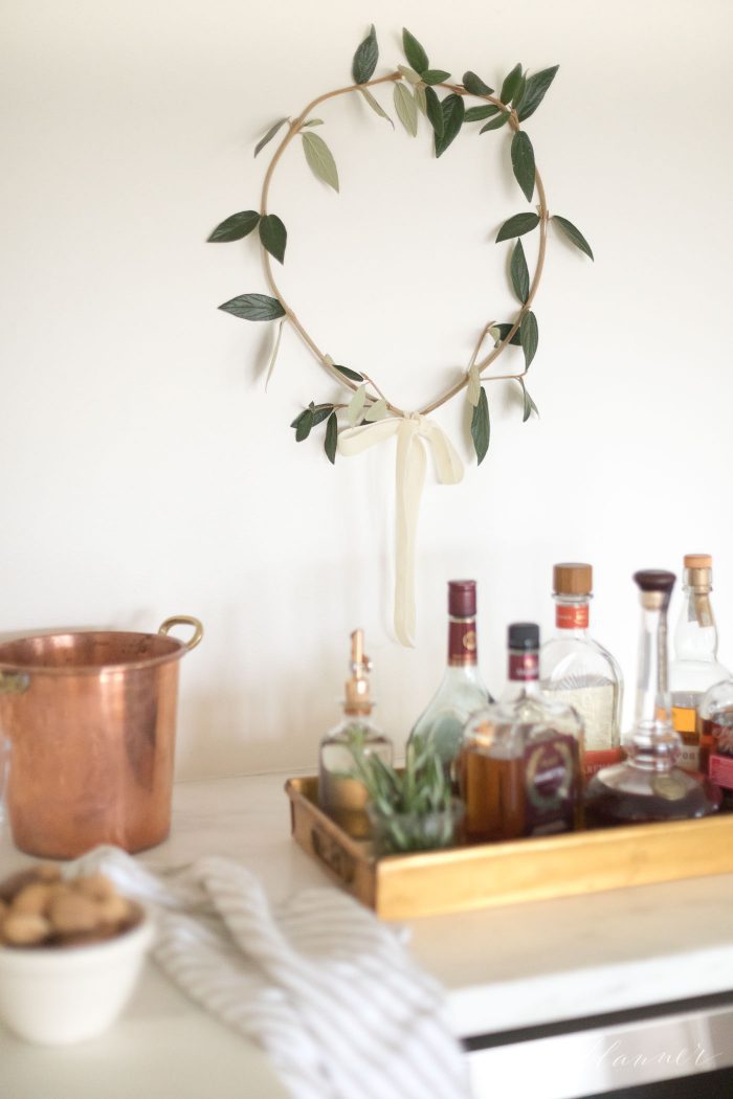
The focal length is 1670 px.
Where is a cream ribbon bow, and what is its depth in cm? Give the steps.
Pixel: (406, 493)
Opposite edges: (404, 417), (408, 643)
Span in the image = √((408 - 404)² + (643 - 417)²) = 226 px
Physical span ≈ 26.3 cm
Depth = focal length · physical span / span in the image = 1670 · 26.3 / 226 = 194.3 cm
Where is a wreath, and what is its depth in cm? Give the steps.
Pixel: (520, 330)
Opposite edges: (398, 637), (420, 44)
Span in the image = √((420 - 398)² + (637 - 44)²) = 593 px
Physical span ≈ 68.6 cm
Depth = focal length · physical span / span in the image = 1670 · 68.6 / 593 = 193.2 cm
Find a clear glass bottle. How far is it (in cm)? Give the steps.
Pixel: (649, 737)
Opposite edges: (645, 822), (659, 569)
Span in the image = √((659 - 645)² + (822 - 569)²) = 253 px
Physical span ≈ 24.9 cm
Depth = focal length · physical span / span in the image = 1670 · 24.9 / 253 = 164.4 cm
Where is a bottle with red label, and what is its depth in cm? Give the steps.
Pixel: (520, 756)
Opposite edges: (514, 837), (532, 622)
Span in the image = √((532 - 514)² + (837 - 622)²) = 216 px
Physical span ≈ 20.8 cm
Depth = focal length · physical span / span in the image = 1670 · 20.8 / 216 = 160.8 cm
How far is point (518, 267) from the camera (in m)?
1.97
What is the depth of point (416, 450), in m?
1.94
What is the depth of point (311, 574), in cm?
194.4
